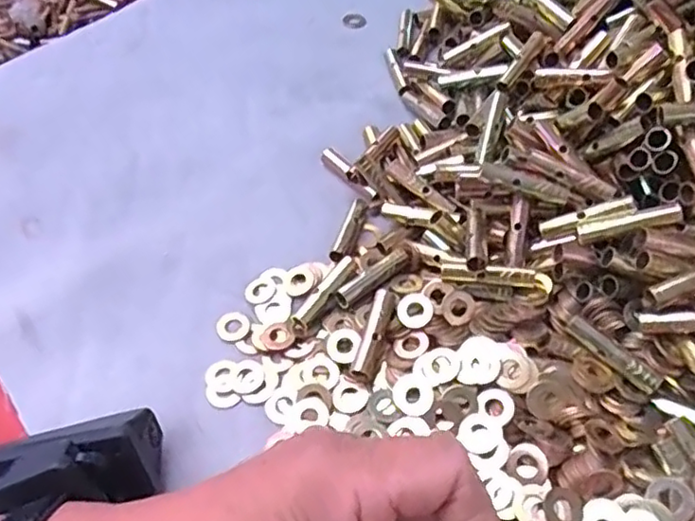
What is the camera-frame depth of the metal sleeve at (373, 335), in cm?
29.3
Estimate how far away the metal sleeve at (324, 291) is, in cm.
31.0
